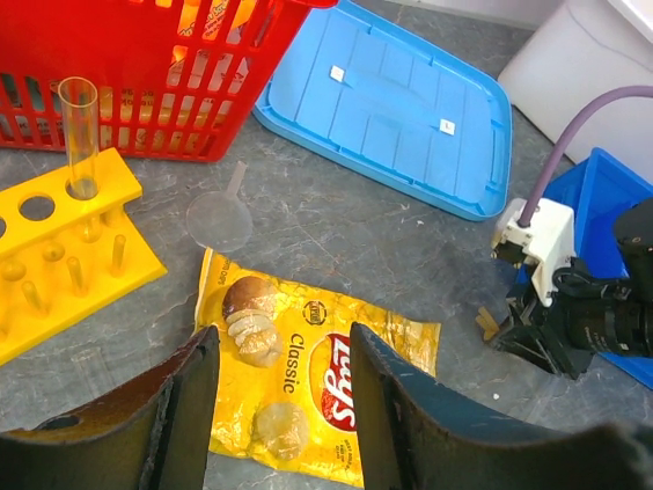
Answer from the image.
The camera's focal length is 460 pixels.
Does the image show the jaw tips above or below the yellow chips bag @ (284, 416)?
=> Above.
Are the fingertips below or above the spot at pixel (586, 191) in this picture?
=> Below.
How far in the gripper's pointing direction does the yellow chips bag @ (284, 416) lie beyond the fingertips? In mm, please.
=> 72
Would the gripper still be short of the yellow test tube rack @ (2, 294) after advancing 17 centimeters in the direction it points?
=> No.
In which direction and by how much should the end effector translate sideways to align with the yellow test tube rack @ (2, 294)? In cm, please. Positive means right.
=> -21.5
